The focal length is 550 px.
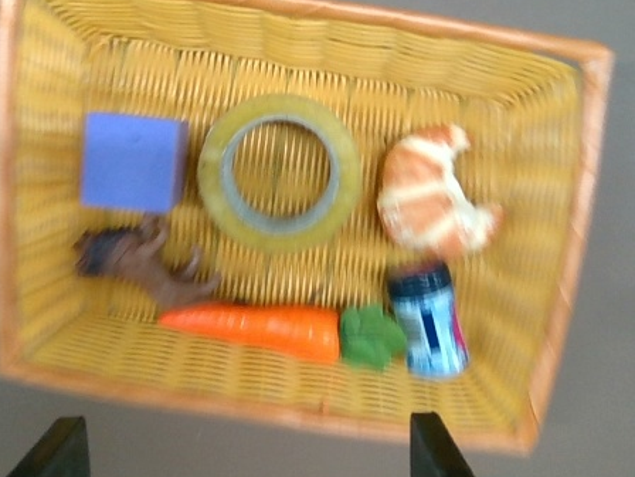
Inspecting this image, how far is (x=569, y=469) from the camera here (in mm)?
480

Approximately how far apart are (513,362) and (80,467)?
0.349 metres

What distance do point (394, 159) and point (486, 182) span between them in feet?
0.267

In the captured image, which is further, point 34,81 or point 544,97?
point 544,97

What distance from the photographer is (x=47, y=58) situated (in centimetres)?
36.1

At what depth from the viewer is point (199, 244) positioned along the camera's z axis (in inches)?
17.02

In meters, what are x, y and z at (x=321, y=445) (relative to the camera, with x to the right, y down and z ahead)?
(0.002, 0.173, 0.467)

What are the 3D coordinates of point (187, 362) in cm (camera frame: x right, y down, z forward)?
(-9.8, 9.4, 41.2)

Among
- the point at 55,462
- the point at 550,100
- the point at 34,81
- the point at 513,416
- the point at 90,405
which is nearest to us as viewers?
the point at 55,462

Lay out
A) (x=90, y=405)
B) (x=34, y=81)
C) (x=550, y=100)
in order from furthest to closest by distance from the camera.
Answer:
(x=90, y=405)
(x=550, y=100)
(x=34, y=81)

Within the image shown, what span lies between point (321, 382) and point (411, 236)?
0.130 m

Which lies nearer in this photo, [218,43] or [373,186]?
[218,43]

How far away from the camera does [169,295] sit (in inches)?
16.43

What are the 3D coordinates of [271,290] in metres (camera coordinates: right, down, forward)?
(-0.038, 0.041, 0.442)

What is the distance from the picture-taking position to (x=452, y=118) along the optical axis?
417 millimetres

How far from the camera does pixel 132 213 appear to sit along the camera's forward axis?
1.374ft

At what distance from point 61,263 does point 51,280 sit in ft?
0.049

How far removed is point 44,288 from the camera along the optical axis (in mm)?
397

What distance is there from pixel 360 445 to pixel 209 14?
14.06 inches

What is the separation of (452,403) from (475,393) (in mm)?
23

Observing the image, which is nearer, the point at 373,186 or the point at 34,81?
the point at 34,81

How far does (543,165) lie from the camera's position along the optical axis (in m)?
0.395

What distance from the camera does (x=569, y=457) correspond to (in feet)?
1.567
